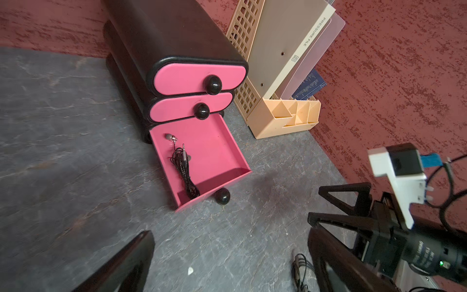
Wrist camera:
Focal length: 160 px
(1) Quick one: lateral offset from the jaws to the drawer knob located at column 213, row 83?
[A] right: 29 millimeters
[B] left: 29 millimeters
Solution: B
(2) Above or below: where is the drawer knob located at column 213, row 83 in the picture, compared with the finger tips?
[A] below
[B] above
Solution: B
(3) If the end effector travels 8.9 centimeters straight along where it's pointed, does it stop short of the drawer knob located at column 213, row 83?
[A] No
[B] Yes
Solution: B
